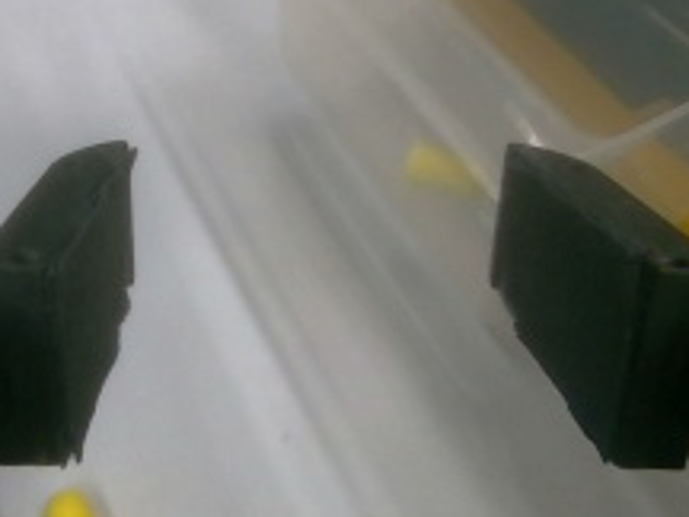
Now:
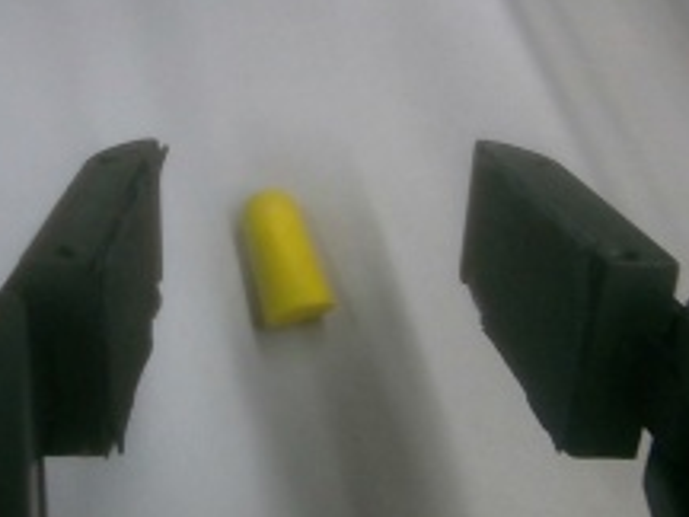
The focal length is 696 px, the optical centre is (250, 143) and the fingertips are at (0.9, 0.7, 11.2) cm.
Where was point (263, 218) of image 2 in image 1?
out of view
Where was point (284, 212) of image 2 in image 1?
[74, 508]
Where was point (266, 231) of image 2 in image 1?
out of view
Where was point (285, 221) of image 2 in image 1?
out of view
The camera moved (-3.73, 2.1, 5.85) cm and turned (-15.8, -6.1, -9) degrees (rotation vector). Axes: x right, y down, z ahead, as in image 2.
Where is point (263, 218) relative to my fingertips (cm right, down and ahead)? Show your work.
In image 1: out of view, so can't triangulate
Estimated depth ≈ 12.7 cm
Right of the camera = (x − centre x) × depth / focal length = (263 − 250) × 12.7 / 696 = 0.2 cm
Down from the camera = (y − centre y) × depth / focal length = (218 − 143) × 12.7 / 696 = 1.4 cm
Offset = (right, down, depth) − fingertips = (0.2, 1.4, 12.7) − (0.9, 0.7, 11.2) = (-0.7, 0.7, 1.5) cm
Between the fingers? maybe
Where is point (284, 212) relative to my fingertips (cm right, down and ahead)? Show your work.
In image 1: (74, 508)
Lens distortion: small
Without the rotation = (74, 508) rotated by (15.8, 6.1, 9) degrees = (129, 263)
Shift in x = 129 − 284 = -155 px
Pixels from centre = 129 − 250 = -121 px
Depth = (focal length × move right − pixels from centre × move ahead) / shift = (696 × (-3.73) − (-121) × 5.85) / (-155) = (-2596.08 − (-707.85)) / (-155) = -1888.23 / (-155) = 12.2 cm
Right of the camera = (x − centre x) × depth / focal length = (284 − 250) × 12.2 / 696 = 0.6 cm
Down from the camera = (y − centre y) × depth / focal length = (212 − 143) × 12.2 / 696 = 1.2 cm
Offset = (right, down, depth) − fingertips = (0.6, 1.2, 12.2) − (0.9, 0.7, 11.2) = (-0.3, 0.5, 1.0) cm
Between the fingers? maybe
